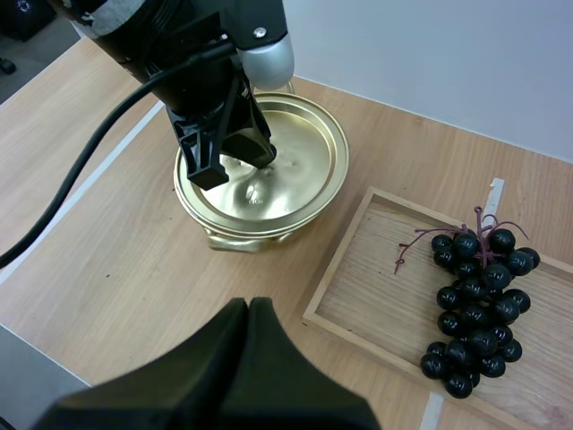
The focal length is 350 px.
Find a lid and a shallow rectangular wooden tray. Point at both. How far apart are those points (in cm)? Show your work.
Lid: at (267, 202), depth ~ 31.8 cm
Shallow rectangular wooden tray: at (380, 311), depth ~ 32.8 cm
Difference across the image ~ 14.9 cm
Depth difference = 32.8 - 31.8 = 1.0 cm
Total distance = sqrt(difference across the image**2 + depth difference**2) = sqrt(14.9**2 + 1.0**2) = 14.9 cm
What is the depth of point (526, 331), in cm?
31.3
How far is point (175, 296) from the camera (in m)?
0.354
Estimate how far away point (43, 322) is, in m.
0.346
